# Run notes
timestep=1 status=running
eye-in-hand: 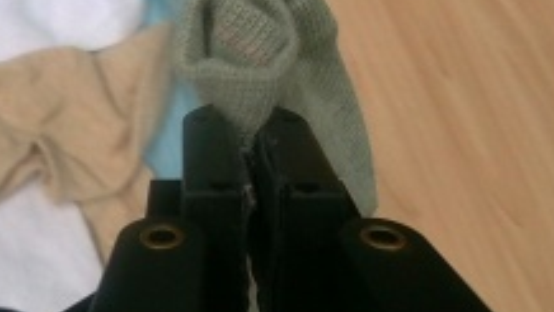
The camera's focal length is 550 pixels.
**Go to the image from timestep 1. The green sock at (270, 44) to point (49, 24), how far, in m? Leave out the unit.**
0.218

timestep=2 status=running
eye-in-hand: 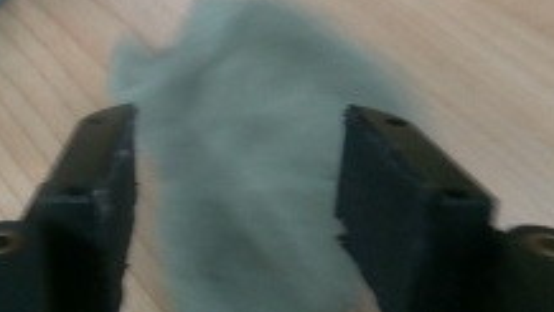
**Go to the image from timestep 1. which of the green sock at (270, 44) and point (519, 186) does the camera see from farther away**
point (519, 186)

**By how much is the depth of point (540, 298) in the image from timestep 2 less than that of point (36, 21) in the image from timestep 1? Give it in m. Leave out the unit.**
0.216

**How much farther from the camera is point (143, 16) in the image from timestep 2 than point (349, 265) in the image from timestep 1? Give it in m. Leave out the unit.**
0.101

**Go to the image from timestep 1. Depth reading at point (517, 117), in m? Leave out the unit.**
0.377

